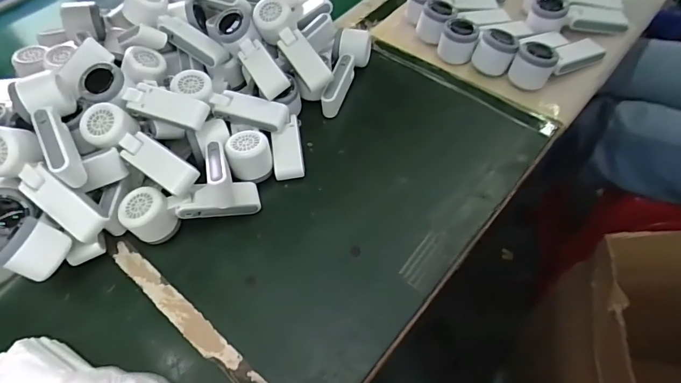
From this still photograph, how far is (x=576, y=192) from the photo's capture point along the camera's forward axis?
901mm

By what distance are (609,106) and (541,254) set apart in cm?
38.5

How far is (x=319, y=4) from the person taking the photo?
68.0cm

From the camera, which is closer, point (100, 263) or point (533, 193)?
point (100, 263)

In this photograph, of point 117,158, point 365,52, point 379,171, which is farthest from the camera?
point 365,52

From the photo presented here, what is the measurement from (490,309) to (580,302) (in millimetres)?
537

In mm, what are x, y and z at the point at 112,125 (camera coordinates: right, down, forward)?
(-285, -83, 527)

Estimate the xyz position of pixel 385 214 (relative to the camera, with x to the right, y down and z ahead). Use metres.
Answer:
(0.060, 0.031, 0.563)

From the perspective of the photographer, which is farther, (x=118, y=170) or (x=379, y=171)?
(x=379, y=171)

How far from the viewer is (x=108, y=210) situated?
524 millimetres

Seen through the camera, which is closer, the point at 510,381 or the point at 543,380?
the point at 543,380

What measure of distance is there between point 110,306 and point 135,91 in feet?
0.893

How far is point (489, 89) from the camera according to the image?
0.671 metres

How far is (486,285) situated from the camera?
4.158ft

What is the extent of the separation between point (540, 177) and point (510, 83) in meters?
0.477

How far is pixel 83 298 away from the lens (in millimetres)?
502

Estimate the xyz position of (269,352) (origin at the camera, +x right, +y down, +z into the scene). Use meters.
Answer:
(-0.078, 0.175, 0.459)

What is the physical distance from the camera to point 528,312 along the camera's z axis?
3.555 ft

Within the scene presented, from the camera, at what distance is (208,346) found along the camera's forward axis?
0.462 meters

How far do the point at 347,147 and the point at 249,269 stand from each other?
0.230 m

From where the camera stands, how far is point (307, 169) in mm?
601

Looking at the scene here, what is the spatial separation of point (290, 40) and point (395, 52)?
202 millimetres

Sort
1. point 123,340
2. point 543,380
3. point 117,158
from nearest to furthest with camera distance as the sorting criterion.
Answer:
point 123,340 < point 117,158 < point 543,380
